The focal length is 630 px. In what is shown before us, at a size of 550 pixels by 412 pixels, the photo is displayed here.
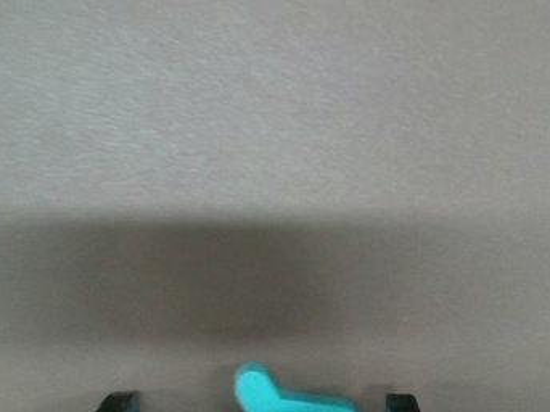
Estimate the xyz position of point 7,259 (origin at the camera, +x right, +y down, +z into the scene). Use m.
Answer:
(-0.064, 0.013, 0.152)

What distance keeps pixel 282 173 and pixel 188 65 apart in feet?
0.117

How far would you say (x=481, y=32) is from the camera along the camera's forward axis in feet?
0.541

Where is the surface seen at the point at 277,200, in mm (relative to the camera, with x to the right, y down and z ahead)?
(1, -2, 160)

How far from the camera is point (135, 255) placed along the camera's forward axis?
15.6cm

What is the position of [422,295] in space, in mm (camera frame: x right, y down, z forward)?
(39, 24, 165)

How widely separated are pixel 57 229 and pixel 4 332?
0.090ft

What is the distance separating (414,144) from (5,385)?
0.118m

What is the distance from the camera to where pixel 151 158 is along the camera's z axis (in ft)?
0.511

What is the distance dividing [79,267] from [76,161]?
2.6 centimetres

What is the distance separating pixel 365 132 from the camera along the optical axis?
0.162 meters

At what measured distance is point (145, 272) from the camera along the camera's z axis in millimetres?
156

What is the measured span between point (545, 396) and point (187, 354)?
0.098 m

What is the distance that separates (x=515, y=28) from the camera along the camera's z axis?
16.6 centimetres

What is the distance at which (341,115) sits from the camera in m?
0.161

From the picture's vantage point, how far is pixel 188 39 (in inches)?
6.14

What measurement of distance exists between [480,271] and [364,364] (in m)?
0.040

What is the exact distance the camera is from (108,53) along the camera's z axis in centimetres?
15.4
